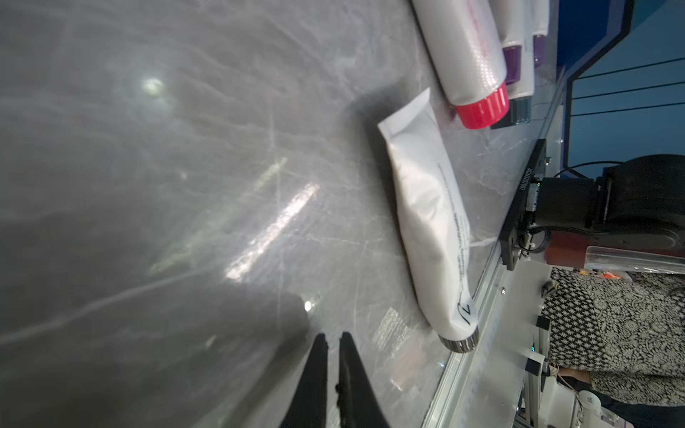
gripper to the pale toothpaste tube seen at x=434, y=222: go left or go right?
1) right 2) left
1
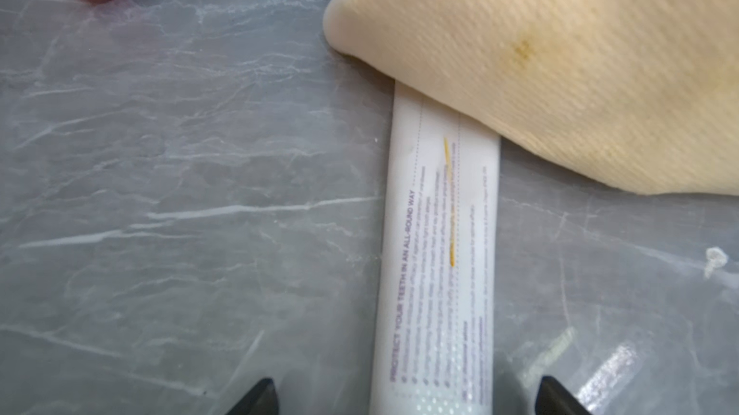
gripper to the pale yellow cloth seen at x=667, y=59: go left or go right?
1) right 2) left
1
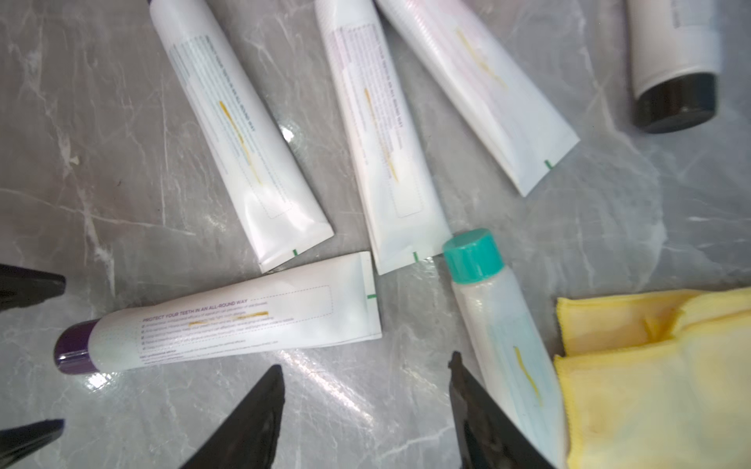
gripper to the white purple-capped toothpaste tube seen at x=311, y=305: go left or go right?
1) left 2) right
1
